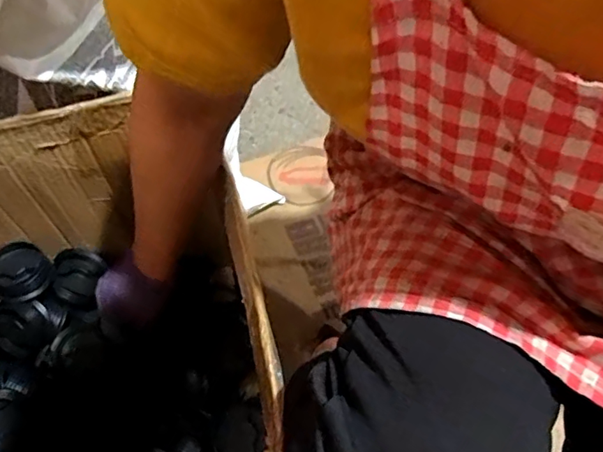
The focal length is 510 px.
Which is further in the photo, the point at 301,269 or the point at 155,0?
the point at 301,269

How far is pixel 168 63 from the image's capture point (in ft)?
0.99

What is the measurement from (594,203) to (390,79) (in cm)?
9.3

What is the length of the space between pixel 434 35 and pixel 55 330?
22.57 inches

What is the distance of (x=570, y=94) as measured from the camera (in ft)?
0.58

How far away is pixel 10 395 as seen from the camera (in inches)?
20.34

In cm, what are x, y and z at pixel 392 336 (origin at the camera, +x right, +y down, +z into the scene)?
(4.6, 5.9, 26.7)

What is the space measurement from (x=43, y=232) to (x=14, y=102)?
0.561ft

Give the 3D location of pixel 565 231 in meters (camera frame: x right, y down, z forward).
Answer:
(0.107, 0.004, 0.223)

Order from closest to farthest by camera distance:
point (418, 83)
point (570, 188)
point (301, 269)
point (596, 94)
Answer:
point (596, 94), point (570, 188), point (418, 83), point (301, 269)

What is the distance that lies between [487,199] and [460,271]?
1.94 inches

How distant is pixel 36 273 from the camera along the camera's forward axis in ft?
1.90

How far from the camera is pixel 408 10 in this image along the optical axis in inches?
7.81

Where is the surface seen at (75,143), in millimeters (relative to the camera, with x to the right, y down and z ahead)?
(-233, -83, 511)

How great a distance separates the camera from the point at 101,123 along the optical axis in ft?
1.64

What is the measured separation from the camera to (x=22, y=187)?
536 millimetres

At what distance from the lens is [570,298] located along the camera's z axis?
29.0 cm

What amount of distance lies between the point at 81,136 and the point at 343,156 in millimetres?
276

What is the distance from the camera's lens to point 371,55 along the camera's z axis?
8.62 inches

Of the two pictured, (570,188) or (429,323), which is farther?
(429,323)

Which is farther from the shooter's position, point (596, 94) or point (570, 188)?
point (570, 188)

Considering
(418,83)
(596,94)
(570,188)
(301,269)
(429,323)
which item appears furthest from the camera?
(301,269)

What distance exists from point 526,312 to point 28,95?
0.48 metres
